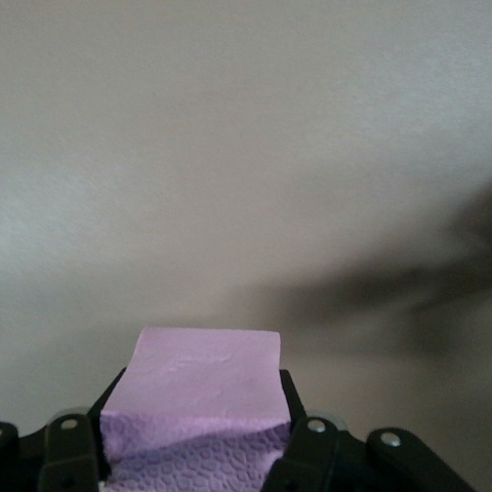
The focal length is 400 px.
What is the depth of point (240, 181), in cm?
26.1
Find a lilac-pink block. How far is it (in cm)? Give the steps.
Position in the image: (196, 417)
Opposite edges: (103, 410), (288, 410)
Apparent size = 288 - 103 = 185 px
Real size ≈ 5.8 cm
Distance from the camera = focal length × real size / apparent size = 400 × 5.8 / 185 = 12.5 cm
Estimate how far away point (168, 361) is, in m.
0.150
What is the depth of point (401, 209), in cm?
26.0
